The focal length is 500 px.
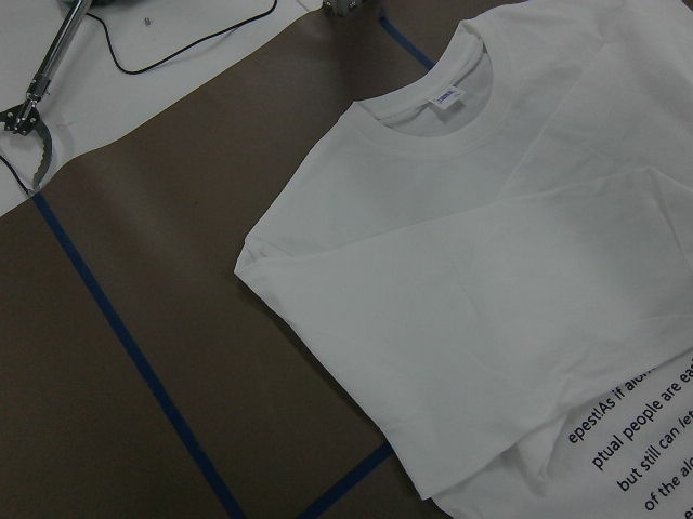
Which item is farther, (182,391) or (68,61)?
(68,61)

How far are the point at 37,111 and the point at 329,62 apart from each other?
1.290ft

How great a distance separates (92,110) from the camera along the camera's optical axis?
26.22 inches

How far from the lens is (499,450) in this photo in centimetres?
37.5

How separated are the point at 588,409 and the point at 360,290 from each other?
203 millimetres

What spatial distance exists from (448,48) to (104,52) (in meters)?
0.48

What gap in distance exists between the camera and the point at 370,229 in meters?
0.46

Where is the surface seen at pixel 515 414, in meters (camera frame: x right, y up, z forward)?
(0.129, -0.116, 0.384)

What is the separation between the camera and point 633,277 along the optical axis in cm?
42.1

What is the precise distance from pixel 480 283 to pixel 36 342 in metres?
0.39

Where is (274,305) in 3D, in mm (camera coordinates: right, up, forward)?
(-63, -38, 440)

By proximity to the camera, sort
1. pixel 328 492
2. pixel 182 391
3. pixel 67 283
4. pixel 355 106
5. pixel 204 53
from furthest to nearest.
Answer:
1. pixel 204 53
2. pixel 355 106
3. pixel 67 283
4. pixel 182 391
5. pixel 328 492

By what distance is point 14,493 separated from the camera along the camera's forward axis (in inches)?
15.76

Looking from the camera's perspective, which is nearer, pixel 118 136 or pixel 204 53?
pixel 118 136

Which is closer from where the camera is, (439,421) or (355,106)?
(439,421)

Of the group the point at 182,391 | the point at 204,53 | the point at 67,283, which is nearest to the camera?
the point at 182,391

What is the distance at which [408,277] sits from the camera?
440 millimetres

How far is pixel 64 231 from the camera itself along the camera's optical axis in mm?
482

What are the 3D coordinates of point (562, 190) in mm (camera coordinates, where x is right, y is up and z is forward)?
(196, 65, 458)

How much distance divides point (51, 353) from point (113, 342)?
56mm

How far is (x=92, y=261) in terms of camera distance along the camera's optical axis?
46.9cm

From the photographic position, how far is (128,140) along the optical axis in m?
0.51

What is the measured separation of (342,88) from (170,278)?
25.8 centimetres
